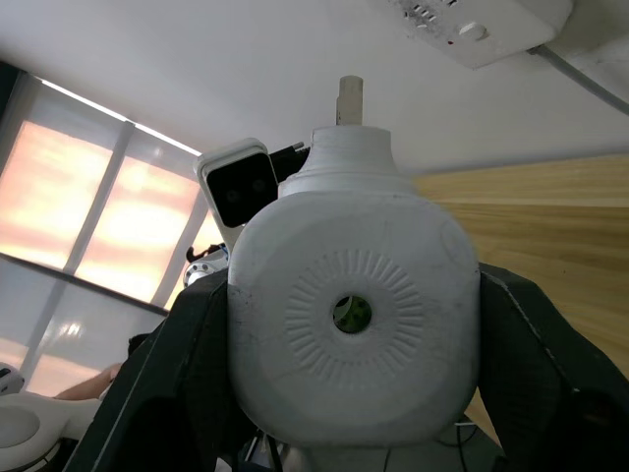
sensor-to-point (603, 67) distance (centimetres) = 26.5
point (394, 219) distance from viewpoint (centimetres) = 8.5
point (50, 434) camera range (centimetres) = 25.4
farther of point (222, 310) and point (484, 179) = point (484, 179)
